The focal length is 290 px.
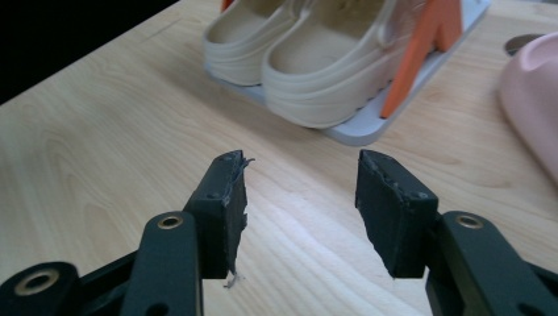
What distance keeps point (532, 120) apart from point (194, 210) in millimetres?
237

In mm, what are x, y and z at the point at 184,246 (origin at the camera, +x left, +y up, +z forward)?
(20, -19, 61)

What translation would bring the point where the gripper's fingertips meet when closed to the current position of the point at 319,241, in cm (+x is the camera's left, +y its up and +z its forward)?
(-2.0, -5.2, 8.7)

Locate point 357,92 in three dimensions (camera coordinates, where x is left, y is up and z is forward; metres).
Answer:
(-0.064, 0.053, 0.233)

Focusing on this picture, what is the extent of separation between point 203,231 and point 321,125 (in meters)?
0.18

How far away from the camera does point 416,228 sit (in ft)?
0.24

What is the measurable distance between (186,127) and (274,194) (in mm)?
138

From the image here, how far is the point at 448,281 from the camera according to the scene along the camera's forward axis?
0.214ft

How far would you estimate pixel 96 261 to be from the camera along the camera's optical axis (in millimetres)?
227

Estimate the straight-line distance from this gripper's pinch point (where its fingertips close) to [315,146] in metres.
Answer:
0.14

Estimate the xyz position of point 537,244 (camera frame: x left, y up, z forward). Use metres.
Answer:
(-0.155, -0.052, 0.170)

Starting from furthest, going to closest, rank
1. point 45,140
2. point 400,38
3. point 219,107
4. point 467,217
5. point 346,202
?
1. point 45,140
2. point 219,107
3. point 400,38
4. point 346,202
5. point 467,217

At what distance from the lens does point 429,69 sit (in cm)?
26.5

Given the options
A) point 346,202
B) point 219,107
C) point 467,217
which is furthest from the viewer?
point 219,107

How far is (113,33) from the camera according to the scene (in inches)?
21.13

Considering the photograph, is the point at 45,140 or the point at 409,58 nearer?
the point at 409,58

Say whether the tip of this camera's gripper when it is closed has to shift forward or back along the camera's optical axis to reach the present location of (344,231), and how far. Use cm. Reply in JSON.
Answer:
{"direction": "forward", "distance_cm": 8.8}

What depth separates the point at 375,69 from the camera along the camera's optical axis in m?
0.23

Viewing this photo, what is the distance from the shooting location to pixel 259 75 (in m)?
0.30

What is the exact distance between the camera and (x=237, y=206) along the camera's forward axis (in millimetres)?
86

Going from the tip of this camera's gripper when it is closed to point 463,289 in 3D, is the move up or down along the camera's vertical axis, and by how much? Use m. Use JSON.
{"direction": "down", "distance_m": 0.019}

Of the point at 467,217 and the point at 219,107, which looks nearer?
the point at 467,217

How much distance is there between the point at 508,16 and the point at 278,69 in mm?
271

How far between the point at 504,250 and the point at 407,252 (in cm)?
2.2

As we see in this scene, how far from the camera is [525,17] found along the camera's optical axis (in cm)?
30.1

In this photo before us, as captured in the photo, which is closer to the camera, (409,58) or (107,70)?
(409,58)
